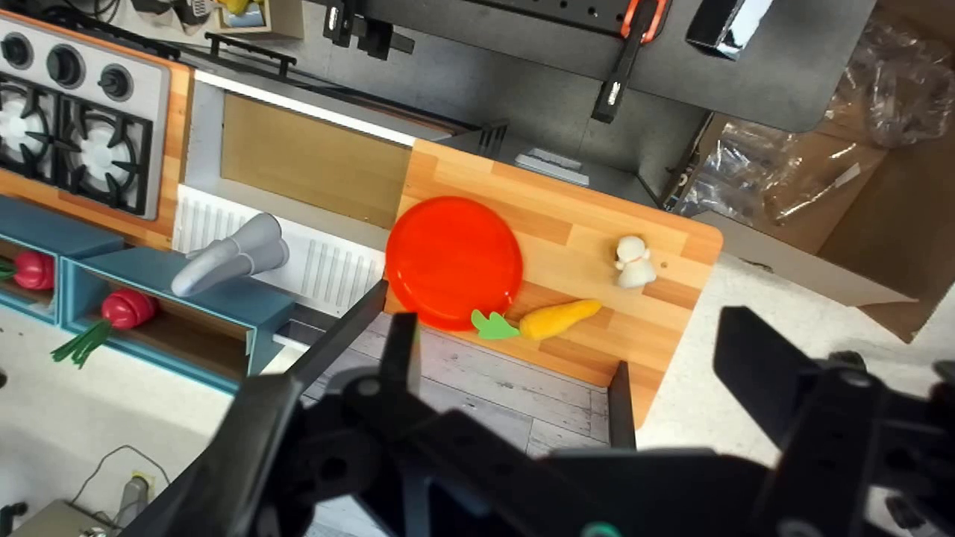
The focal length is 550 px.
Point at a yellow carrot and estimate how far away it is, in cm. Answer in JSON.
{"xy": [560, 319], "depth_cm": 69.3}
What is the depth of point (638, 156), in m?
1.16
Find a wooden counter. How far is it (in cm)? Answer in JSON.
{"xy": [583, 223], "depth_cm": 67.8}
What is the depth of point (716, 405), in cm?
123.5
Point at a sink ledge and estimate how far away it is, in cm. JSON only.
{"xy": [332, 280], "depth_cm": 77.2}
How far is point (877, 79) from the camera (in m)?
1.01
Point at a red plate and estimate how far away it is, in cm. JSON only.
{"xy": [454, 260], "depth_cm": 72.1}
